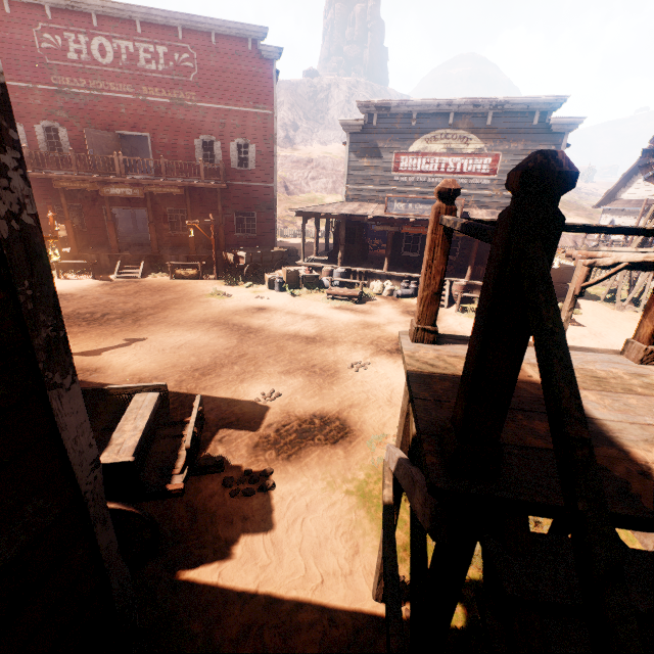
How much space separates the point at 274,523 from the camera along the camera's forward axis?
15.5 ft

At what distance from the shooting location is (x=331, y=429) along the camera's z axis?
6.71m

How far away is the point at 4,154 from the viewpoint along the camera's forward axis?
118cm

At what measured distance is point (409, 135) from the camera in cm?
1620

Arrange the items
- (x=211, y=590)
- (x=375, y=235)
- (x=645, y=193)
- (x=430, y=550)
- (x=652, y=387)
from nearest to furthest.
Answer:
(x=652, y=387) < (x=211, y=590) < (x=430, y=550) < (x=375, y=235) < (x=645, y=193)

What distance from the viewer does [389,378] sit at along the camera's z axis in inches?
346

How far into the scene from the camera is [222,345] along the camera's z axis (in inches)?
398

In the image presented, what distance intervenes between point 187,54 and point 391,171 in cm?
1288

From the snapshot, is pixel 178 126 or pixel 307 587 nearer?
pixel 307 587

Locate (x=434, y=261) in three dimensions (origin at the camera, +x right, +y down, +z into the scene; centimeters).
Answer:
(78, -47, 235)

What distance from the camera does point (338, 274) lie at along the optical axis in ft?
55.6

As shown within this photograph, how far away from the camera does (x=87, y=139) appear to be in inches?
680

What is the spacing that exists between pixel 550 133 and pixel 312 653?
19281 millimetres

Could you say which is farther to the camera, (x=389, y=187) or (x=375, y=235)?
(x=375, y=235)

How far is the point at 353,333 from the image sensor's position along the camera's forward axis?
456 inches

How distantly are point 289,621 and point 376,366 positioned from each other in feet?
21.1

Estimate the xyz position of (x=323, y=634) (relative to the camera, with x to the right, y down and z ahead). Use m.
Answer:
(-0.04, 3.33, 3.54)

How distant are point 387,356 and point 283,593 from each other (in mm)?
6978

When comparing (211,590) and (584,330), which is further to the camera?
(584,330)

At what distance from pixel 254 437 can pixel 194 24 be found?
2186 centimetres

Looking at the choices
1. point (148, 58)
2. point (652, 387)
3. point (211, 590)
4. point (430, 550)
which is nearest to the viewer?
point (652, 387)

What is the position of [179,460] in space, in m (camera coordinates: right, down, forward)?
(-2.01, 1.82, 4.46)

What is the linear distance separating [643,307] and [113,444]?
2149 cm
